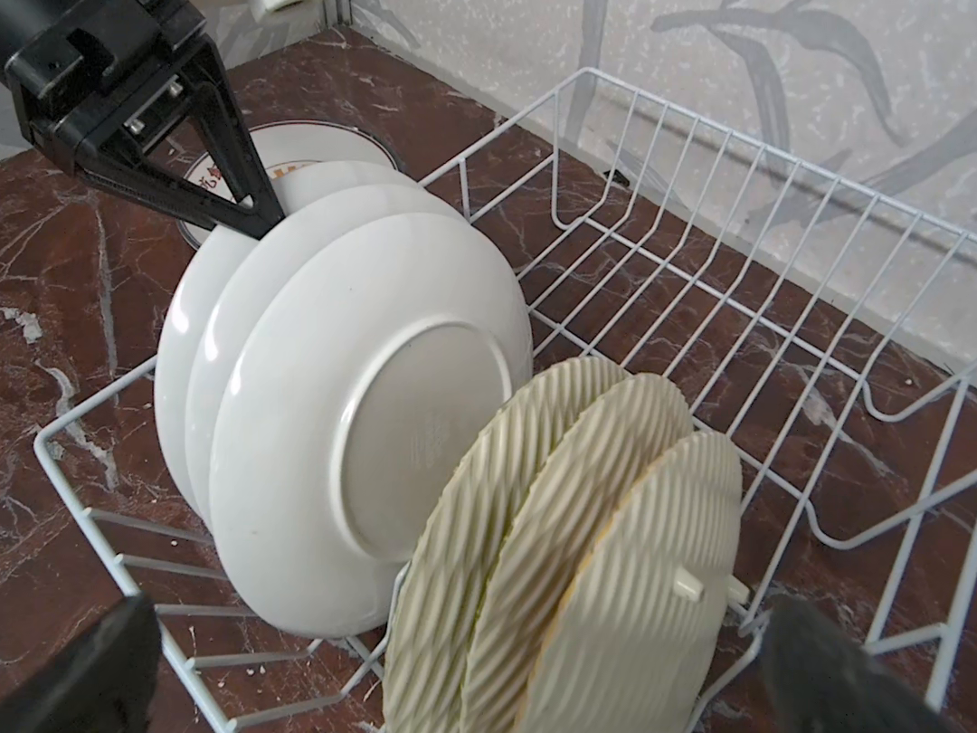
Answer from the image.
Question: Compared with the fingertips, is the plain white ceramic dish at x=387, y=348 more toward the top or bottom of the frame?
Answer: top

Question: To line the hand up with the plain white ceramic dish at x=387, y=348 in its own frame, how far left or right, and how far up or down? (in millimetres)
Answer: left by 31 / down by 56

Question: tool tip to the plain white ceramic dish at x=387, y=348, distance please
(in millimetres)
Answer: 171

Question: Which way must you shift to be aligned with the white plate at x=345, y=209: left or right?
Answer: left

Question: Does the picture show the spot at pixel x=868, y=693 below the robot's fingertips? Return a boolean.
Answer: true

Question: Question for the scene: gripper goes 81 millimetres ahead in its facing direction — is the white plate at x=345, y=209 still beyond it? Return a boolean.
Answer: true

